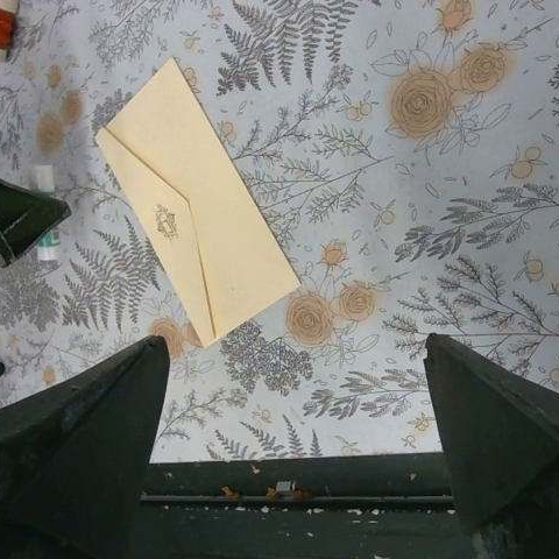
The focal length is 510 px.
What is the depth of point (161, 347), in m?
0.144
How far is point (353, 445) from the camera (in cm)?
38.2
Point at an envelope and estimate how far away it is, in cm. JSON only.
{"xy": [226, 264], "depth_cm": 41.1}
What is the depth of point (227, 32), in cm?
39.0
